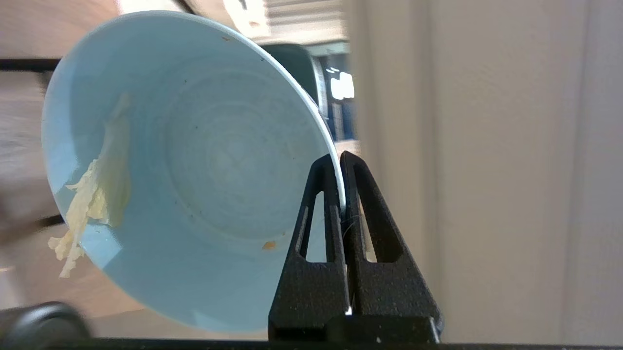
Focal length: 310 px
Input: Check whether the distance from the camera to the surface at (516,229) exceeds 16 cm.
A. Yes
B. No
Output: A
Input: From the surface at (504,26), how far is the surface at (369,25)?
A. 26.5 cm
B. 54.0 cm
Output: A
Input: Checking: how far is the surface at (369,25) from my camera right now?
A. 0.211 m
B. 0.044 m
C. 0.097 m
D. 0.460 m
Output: D
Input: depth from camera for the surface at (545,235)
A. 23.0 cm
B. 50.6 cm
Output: A
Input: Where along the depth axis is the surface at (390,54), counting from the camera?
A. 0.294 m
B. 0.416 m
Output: B
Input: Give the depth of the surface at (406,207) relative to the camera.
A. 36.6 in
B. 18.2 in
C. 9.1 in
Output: B
